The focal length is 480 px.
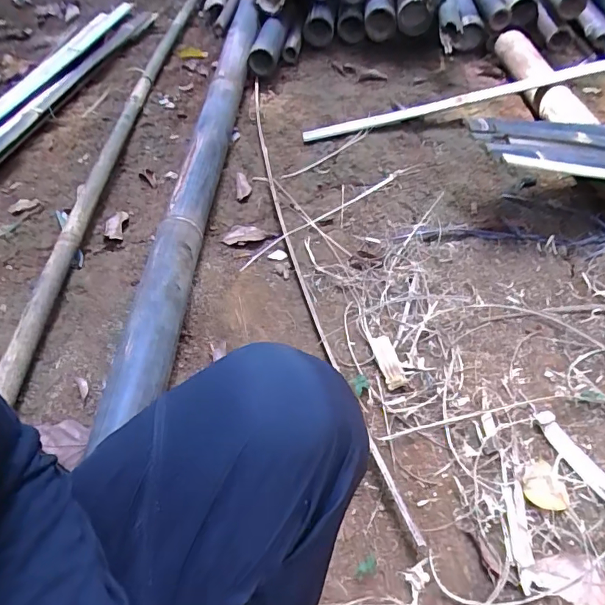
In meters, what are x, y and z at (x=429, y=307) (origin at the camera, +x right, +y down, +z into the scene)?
(0.215, 0.008, 0.819)

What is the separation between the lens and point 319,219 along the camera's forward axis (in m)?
1.008

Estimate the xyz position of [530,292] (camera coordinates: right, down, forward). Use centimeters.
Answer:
(39.7, -1.8, 84.3)

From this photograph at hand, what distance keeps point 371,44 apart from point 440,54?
19.5cm

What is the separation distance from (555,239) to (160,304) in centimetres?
73.0

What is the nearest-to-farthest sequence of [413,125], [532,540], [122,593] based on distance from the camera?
[122,593] → [532,540] → [413,125]

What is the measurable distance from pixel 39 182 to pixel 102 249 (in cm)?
33.6

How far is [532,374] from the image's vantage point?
0.753 m

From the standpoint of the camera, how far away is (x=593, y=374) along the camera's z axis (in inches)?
29.26

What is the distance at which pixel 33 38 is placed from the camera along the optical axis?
1852mm

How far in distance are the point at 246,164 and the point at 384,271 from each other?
467mm

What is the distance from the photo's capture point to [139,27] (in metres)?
1.635

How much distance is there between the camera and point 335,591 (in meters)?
0.590

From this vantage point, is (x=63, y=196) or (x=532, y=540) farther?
(x=63, y=196)

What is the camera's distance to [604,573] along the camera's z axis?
0.580 meters

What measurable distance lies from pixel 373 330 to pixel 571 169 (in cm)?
46.0

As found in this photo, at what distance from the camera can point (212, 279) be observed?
0.920 meters

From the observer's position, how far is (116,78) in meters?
1.405

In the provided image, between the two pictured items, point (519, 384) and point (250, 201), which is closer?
point (519, 384)

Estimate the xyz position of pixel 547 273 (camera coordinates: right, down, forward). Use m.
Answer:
(0.441, -0.052, 0.870)

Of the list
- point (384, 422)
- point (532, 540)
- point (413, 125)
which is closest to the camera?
point (532, 540)

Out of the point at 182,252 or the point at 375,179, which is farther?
the point at 375,179

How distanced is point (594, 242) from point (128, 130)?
3.610 feet
